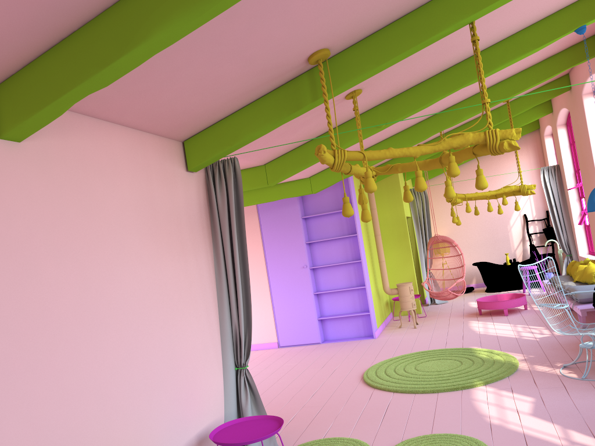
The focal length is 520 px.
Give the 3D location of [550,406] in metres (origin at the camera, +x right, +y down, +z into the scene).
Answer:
(2.33, 1.64, 4.75)

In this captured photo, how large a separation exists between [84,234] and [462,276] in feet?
27.8

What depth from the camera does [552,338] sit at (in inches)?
282

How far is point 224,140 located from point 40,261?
208cm

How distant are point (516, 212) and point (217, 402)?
11.0 metres

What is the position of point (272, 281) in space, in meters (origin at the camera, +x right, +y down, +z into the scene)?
(-0.47, 0.99, 9.66)

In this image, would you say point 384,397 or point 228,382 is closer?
point 228,382

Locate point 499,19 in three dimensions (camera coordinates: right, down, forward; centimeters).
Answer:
(200, -207, 509)

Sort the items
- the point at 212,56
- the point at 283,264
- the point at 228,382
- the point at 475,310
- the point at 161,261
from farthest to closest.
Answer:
the point at 475,310
the point at 283,264
the point at 228,382
the point at 161,261
the point at 212,56

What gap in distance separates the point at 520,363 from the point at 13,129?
5.87m

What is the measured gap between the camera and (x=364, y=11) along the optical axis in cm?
377

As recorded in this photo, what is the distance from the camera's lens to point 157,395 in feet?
12.5

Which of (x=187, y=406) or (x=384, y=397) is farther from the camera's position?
(x=384, y=397)

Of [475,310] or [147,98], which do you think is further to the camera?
[475,310]

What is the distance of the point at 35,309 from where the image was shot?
114 inches

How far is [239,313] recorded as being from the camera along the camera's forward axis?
4.88 metres

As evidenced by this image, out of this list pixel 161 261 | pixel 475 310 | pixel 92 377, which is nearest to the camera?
pixel 92 377

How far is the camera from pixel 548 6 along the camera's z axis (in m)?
5.33

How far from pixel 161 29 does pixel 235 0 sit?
1.28 feet

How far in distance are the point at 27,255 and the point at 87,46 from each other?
1.20 metres

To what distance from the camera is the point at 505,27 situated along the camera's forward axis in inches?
213

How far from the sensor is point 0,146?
2.84 m

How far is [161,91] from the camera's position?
3.66 m
